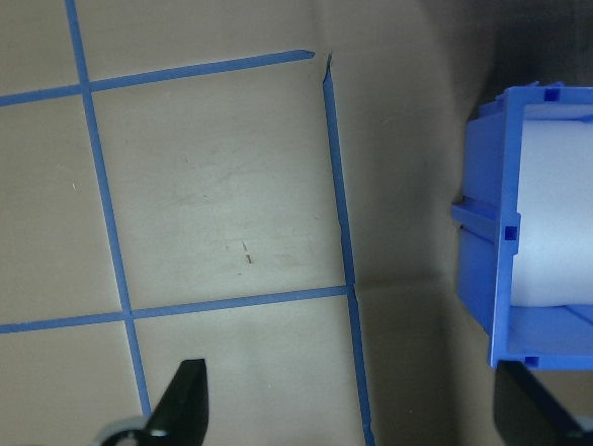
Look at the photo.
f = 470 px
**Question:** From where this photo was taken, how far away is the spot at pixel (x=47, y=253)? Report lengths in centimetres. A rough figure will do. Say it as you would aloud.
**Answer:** forty-four centimetres

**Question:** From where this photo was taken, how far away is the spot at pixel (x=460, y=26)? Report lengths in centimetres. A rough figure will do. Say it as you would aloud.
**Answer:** forty-one centimetres

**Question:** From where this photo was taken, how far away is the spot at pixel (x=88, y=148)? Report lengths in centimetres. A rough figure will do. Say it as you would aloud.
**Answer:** forty-three centimetres

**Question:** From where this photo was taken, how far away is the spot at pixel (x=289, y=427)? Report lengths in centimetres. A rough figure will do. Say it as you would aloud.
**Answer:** forty-four centimetres

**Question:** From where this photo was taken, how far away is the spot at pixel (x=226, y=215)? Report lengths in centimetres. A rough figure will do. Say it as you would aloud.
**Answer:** forty-three centimetres

